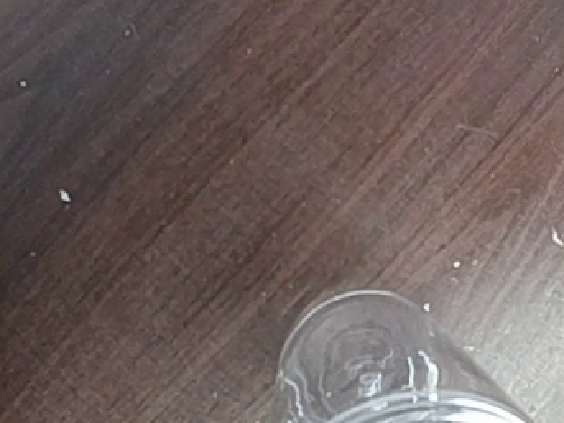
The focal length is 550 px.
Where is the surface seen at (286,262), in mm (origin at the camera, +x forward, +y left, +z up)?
(213, -2, -20)

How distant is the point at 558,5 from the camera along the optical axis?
0.23 metres

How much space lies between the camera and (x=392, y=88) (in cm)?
22.1

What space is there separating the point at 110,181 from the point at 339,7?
0.390 ft

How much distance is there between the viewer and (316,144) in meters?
0.22

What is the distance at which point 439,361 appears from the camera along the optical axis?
20.8 cm

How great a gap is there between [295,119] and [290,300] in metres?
0.07

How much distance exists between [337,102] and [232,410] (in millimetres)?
129

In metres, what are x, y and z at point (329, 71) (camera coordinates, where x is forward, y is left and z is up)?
(0.221, -0.020, 0.057)

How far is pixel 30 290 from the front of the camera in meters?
0.21

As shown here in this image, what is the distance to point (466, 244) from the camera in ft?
0.71

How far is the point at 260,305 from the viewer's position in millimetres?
211

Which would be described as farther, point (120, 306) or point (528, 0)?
point (528, 0)

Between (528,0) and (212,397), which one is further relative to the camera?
(528,0)

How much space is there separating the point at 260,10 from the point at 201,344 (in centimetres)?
13.8

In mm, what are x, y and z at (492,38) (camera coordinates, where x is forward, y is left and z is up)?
(226, -93, 76)

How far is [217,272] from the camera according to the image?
0.693ft

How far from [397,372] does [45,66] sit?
7.50 inches

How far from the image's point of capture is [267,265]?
0.697ft

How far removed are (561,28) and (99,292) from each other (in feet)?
0.77
